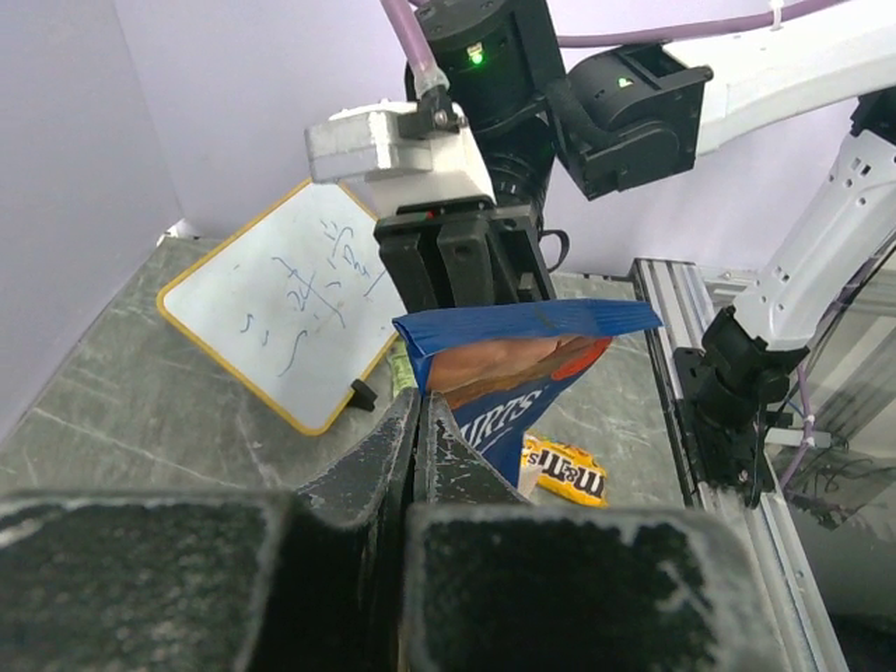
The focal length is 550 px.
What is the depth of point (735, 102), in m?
0.314
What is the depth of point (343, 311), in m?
0.640
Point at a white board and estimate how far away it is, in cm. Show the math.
Pixel: (294, 301)
Opposite edges: (234, 236), (378, 357)
Apparent size = sqrt((378 - 234)**2 + (357 - 236)**2) = 188 px
Real size ~ 20.8 cm
Depth = focal length * real size / apparent size = 550 * 20.8 / 188 = 60.9 cm
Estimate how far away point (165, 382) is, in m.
0.629
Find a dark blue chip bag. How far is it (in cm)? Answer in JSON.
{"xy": [499, 363], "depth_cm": 16.1}
